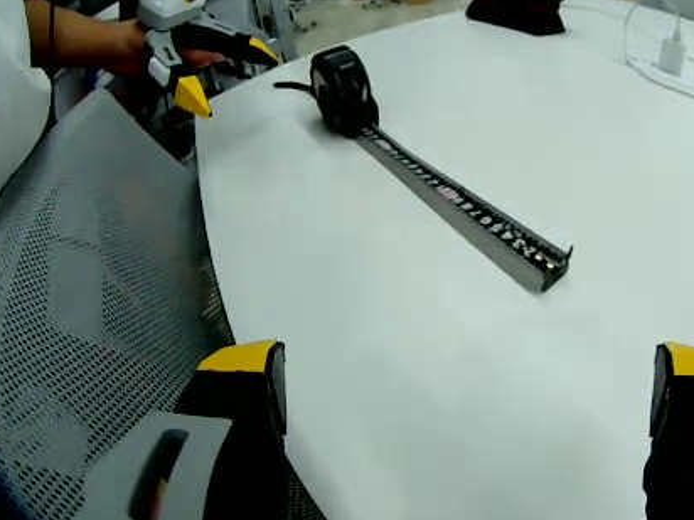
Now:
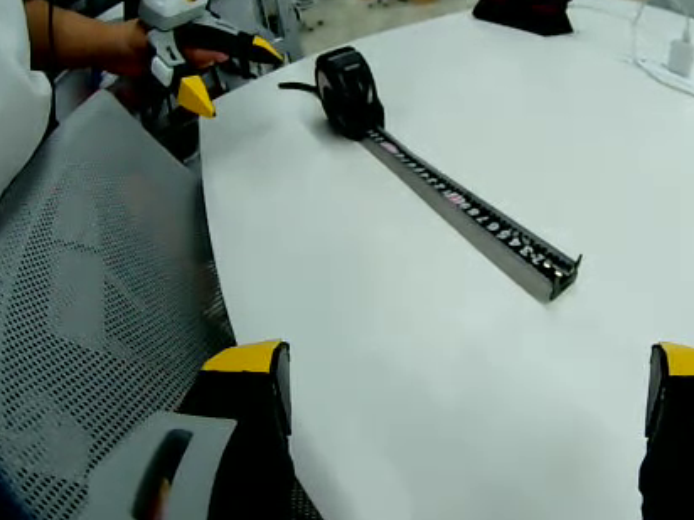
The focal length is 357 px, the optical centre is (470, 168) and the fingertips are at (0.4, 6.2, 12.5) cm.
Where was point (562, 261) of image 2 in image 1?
[554, 253]
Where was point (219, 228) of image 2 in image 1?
[216, 226]
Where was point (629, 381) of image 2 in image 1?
[628, 379]
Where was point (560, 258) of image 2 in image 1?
[551, 250]
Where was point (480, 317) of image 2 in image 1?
[476, 314]
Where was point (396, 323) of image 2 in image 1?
[389, 317]
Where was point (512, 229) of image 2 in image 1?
[505, 222]
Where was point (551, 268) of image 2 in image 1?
[543, 260]
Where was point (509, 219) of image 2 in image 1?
[501, 213]
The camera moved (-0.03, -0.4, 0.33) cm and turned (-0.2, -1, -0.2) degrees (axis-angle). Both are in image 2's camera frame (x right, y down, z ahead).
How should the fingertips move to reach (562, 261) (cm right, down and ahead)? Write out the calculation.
Same point in image 1: (554, 253)
Lens distortion: small
Corrected for the turn = (554, 253) rotated by (0.2, 1, 0.2) degrees = (560, 252)
Shift in y = 252 − 261 = -9 px, too small to triangulate
Depth by eye ≈ 20.5 cm
Right of the camera ≈ 5.6 cm
Down from the camera ≈ 5.6 cm
From the fingertips = (right, down, depth) − fingertips = (5.6, 5.6, 20.5) − (0.4, 6.2, 12.5) = (5.2, -0.6, 8.0) cm
Between the fingers? no
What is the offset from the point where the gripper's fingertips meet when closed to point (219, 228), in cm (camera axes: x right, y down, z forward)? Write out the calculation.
Same point in image 1: (216, 226)
Lens distortion: too large to triangulate
Depth by eye ≈ 25.4 cm
Right of the camera ≈ -22.0 cm
Down from the camera ≈ 5.2 cm
From the fingertips = (right, down, depth) − fingertips = (-22.0, 5.2, 25.4) − (0.4, 6.2, 12.5) = (-22.4, -1.0, 12.9) cm
Between the fingers? no
